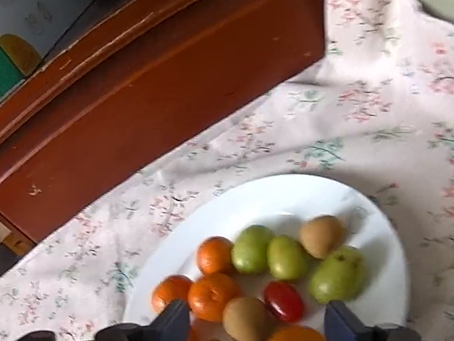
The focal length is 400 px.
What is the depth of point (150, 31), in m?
0.32
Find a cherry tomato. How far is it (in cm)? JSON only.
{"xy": [282, 298], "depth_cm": 23.7}
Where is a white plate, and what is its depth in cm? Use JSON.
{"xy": [285, 201], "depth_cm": 29.8}
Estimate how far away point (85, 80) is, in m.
0.33
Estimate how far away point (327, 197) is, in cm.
27.8
